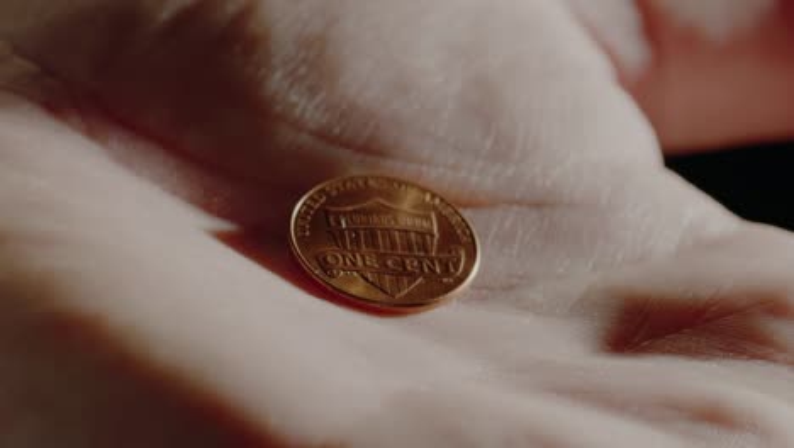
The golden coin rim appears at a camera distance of 15cm.
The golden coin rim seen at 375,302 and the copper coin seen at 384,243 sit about 1cm from each other.
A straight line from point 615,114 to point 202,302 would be 7cm long.
